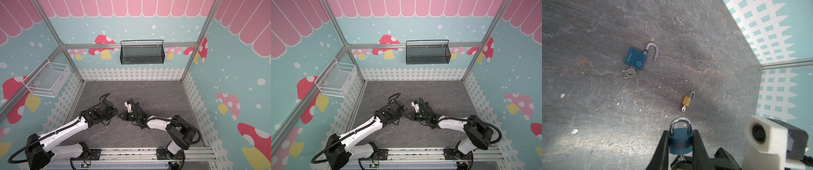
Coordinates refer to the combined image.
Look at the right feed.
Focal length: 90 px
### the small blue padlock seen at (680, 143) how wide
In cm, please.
2.1 cm

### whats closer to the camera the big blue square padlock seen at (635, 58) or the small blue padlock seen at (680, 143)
the small blue padlock

